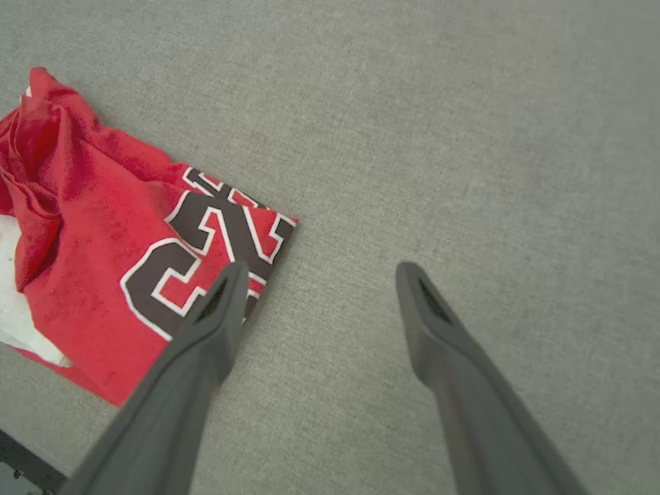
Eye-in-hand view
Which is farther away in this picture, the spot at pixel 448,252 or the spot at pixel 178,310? The spot at pixel 448,252, by depth.
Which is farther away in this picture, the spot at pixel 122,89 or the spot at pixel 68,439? The spot at pixel 122,89, by depth.
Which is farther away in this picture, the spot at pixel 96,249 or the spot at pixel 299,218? The spot at pixel 299,218, by depth.
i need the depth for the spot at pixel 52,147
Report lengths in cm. 22.3 cm.
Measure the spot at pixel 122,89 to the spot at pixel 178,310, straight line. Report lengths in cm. About 18.6 cm.
